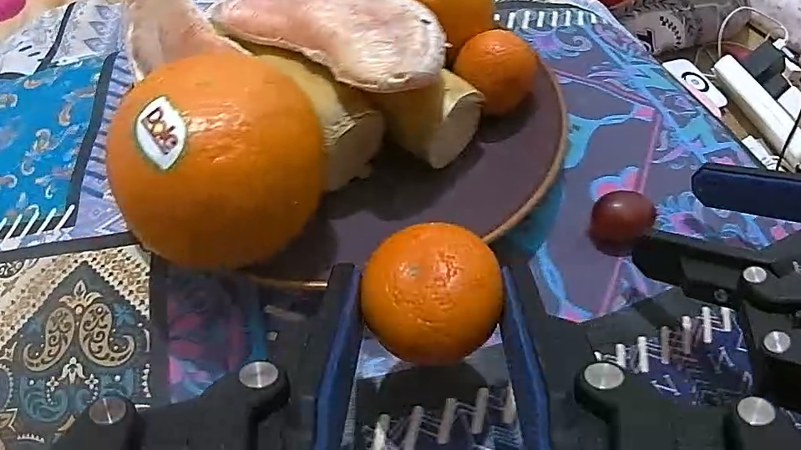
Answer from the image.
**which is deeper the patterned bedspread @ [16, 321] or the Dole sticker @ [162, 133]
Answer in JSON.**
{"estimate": "patterned bedspread"}

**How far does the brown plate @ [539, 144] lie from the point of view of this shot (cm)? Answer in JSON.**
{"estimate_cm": 20.0}

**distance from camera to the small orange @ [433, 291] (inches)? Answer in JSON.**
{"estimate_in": 4.1}

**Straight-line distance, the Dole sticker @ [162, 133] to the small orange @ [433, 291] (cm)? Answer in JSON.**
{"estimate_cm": 7.4}

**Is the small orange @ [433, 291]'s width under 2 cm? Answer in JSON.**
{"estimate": false}

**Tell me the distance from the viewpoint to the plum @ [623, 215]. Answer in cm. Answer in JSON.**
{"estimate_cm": 18.1}

